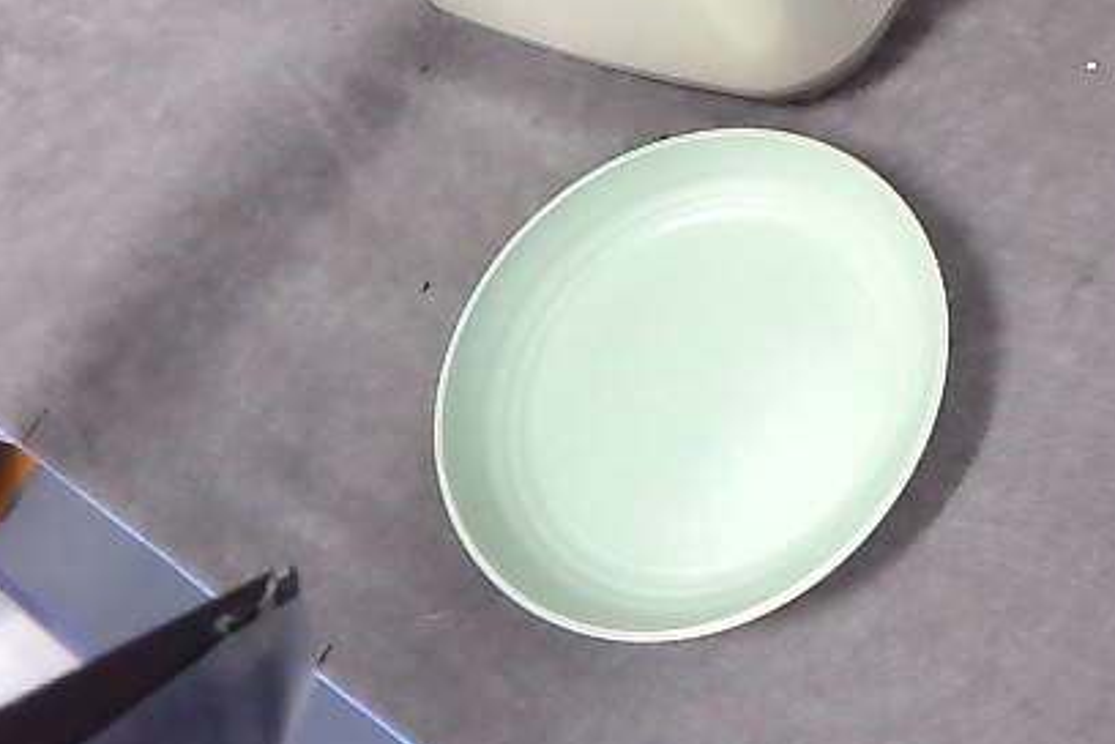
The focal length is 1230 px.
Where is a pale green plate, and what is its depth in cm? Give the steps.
Pixel: (695, 370)
Opposite edges: (494, 582), (890, 186)
Span in the image = √((890 − 494)² + (582 − 186)²) = 560 px
Actual span ≈ 19.8 cm
Depth = focal length × actual span / span in the image = 1230 × 19.8 / 560 = 43.5 cm
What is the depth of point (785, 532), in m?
0.42
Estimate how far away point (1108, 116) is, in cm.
44.5
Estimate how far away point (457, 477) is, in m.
0.46
